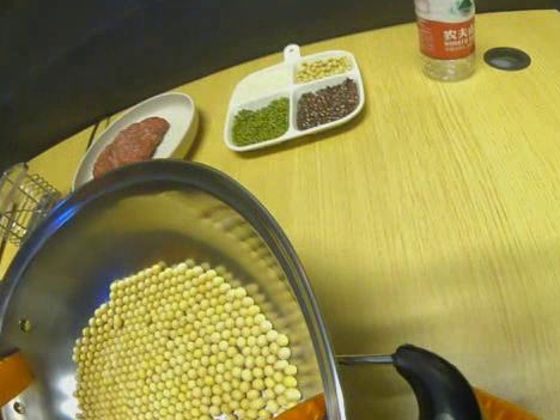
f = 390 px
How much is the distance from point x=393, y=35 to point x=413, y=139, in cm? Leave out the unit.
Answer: 25.0
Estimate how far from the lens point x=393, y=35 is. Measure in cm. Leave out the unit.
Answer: 47.9
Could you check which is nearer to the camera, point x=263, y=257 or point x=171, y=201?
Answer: point x=263, y=257
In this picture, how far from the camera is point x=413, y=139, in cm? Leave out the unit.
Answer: 34.0
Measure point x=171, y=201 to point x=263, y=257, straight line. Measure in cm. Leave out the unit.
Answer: 6.8
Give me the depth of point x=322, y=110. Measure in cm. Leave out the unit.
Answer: 39.7
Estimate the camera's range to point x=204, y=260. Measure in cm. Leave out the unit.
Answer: 23.1
